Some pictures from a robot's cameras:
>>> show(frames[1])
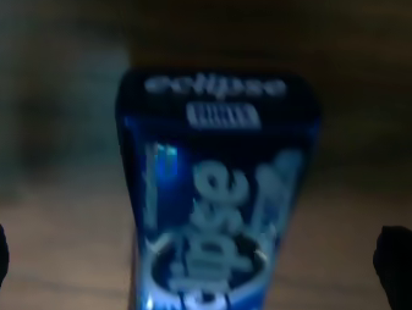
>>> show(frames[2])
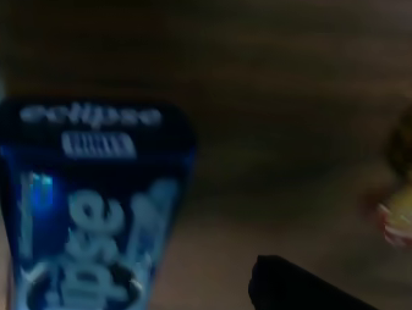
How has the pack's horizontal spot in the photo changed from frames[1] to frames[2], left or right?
left
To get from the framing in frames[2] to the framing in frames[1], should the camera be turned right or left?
left
